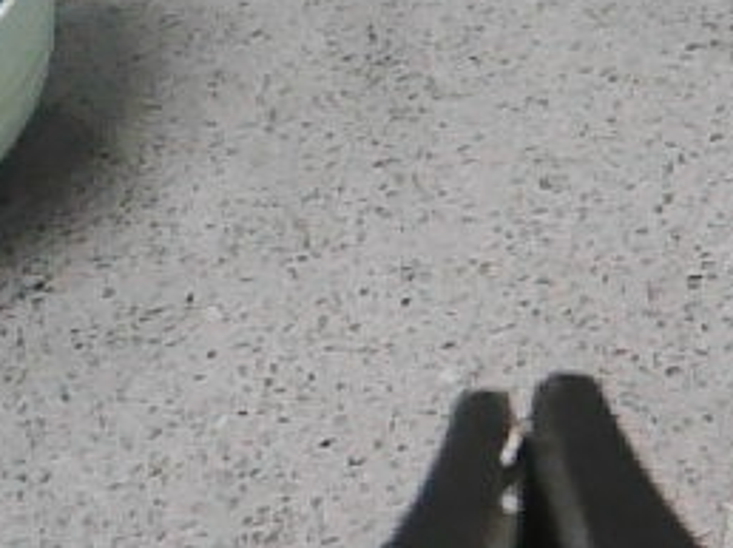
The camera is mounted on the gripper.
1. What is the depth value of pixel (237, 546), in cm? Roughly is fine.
I'd estimate 28 cm.
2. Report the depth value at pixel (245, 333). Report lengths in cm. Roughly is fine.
Roughly 31 cm.
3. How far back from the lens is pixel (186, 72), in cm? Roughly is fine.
The depth is 38 cm.
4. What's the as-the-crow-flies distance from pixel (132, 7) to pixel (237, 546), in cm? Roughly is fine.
roughly 18 cm
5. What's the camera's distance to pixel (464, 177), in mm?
About 330 mm from the camera.
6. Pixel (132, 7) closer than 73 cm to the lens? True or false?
True
